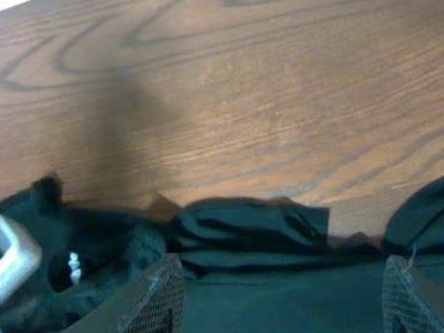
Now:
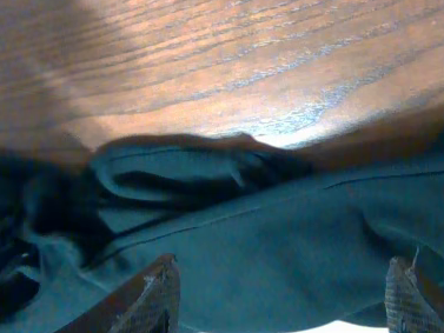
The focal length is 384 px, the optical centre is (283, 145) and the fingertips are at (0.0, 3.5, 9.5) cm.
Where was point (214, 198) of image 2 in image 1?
[263, 239]
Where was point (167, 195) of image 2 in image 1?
[230, 235]
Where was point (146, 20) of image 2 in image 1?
[214, 131]
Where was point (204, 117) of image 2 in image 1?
[244, 187]
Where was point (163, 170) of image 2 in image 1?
[229, 220]
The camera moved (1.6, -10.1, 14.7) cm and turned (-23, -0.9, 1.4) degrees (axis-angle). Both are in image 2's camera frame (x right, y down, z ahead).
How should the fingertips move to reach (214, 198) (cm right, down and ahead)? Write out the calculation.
Match in image 1: (263, 239)
Lens distortion: small
Corrected for the turn = (263, 239) rotated by (23, 0.9, -1.4) degrees = (270, 83)
Disparity in y = 83 - 198 = -115 px
Pixels from centre = 83 - 145 = -62 px
Depth = (focal length × move down - pixels from centre × move ahead) / disparity = (384 × (-10.1) - (-62) × 14.7) / (-115) = (-3878.4 - (-911.4)) / (-115) = -2967 / (-115) = 25.8 cm
Right of the camera = (x - centre x) × depth / focal length = (214 - 283) × 25.8 / 384 = -4.6 cm
Down from the camera = (y - centre y) × depth / focal length = (198 - 145) × 25.8 / 384 = 3.6 cm
From the fingertips = (right, down, depth) - fingertips = (-4.6, 3.6, 25.8) - (0.0, 3.5, 9.5) = (-4.6, 0.1, 16.3) cm
Between the fingers? no
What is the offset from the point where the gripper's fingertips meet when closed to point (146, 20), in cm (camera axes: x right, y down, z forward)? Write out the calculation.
Match in image 1: (214, 131)
Lens distortion: small
Corrected for the turn = (214, 131) rotated by (23, 0.9, -1.4) degrees = (211, -33)
Disparity in x = 211 - 146 = 65 px
Pixels from centre = 211 - 283 = -72 px
Depth = (focal length × move right - pixels from centre × move ahead) / disparity = (384 × 1.6 - (-72) × 14.7) / 65 = (614.4 - (-1058.4)) / 65 = 1672.8 / 65 = 25.7 cm
Right of the camera = (x - centre x) × depth / focal length = (146 - 283) × 25.7 / 384 = -9.2 cm
Down from the camera = (y - centre y) × depth / focal length = (20 - 145) × 25.7 / 384 = -8.4 cm
From the fingertips = (right, down, depth) - fingertips = (-9.2, -8.4, 25.7) - (0.0, 3.5, 9.5) = (-9.2, -11.9, 16.2) cm
Between the fingers? no
